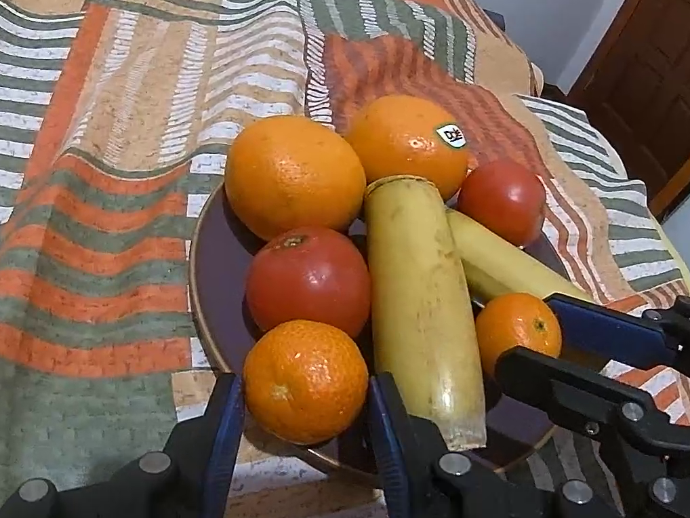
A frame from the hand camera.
Query: Working up from the photo's lower edge, would the red tomato seen at (x=310, y=271) be met later than the small orange seen at (x=306, y=375)?
Result: yes
Query: If the right half of the photo were blacked out, could you still see the part of the dark plate seen at (x=224, y=247)?
Result: yes
